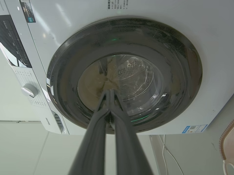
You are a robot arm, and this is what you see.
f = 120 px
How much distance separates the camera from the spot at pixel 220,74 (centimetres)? 44.6 cm.
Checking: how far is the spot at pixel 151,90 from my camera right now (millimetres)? 487 mm.
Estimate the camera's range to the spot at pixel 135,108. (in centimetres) 55.4 cm.
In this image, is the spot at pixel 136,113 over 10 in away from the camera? Yep.
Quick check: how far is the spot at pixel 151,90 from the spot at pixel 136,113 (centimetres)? 13.4 cm.
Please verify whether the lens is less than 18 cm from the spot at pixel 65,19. Nope.
